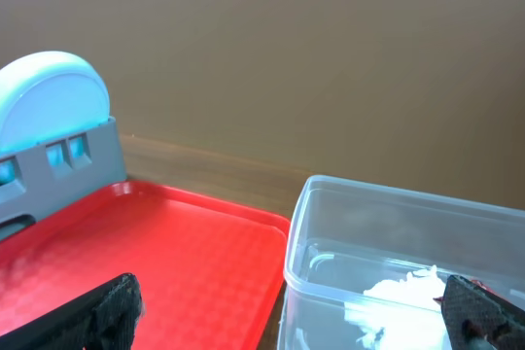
Q: After a 30 cm push forward along its pointing axis, is the end effector still shy of the red tray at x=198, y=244?
A: no
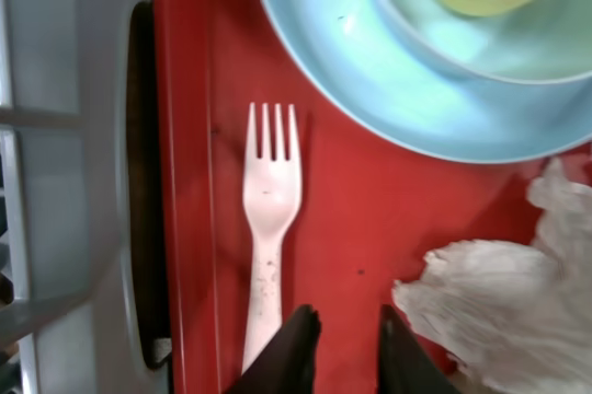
Q: After a 5 cm push forward along its pointing axis, is the end effector still shy of the white fork?
A: yes
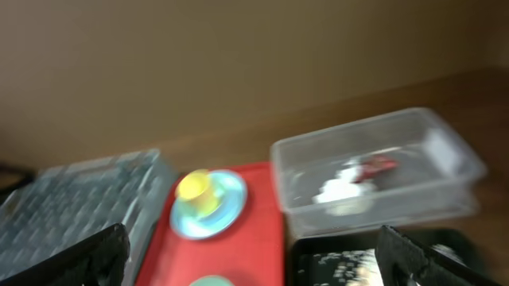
Q: After a 10 cm push forward along its pointing axis, is the end effector still shy of the red tray at x=241, y=255?
A: yes
